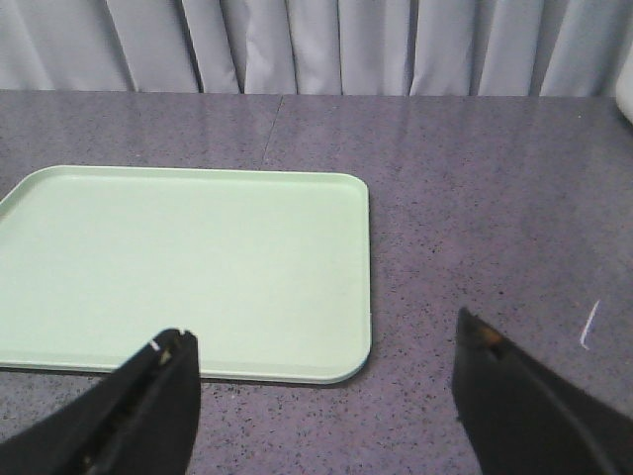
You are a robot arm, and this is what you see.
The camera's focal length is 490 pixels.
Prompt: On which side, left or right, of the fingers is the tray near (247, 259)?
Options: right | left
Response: left

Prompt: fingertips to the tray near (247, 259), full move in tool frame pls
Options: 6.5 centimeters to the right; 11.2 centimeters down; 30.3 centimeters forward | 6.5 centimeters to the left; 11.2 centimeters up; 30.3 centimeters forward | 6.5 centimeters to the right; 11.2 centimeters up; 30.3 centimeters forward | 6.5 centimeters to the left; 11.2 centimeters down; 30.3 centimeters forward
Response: 6.5 centimeters to the left; 11.2 centimeters down; 30.3 centimeters forward

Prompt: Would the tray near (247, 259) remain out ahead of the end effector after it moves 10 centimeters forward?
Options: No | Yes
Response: Yes

